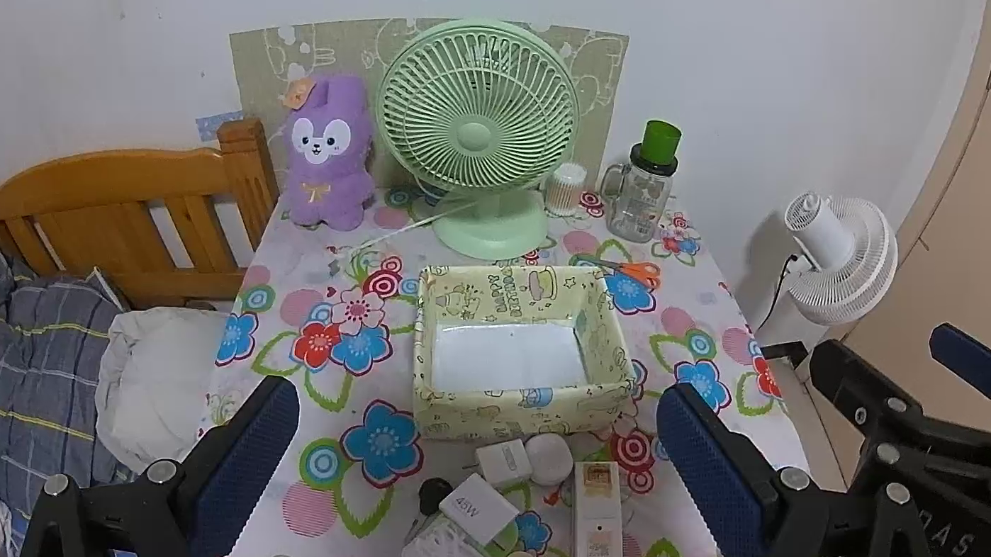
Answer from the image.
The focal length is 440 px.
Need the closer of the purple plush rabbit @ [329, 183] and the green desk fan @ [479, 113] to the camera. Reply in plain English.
The green desk fan is closer to the camera.
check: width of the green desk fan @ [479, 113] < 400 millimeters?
Yes.
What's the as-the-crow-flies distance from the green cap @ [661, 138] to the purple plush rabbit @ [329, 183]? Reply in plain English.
About 474 millimeters apart.
